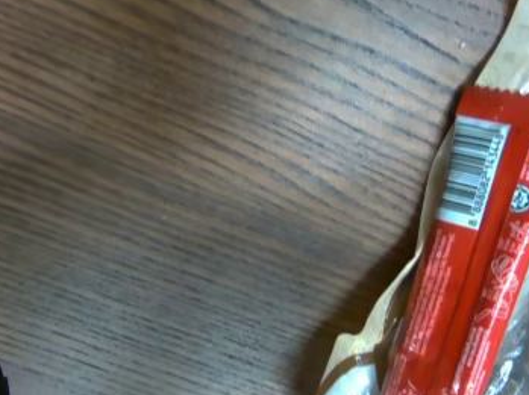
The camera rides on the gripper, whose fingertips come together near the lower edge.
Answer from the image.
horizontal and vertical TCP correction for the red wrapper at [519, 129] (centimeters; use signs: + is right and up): 7.6, 3.2
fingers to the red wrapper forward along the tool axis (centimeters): 6.9
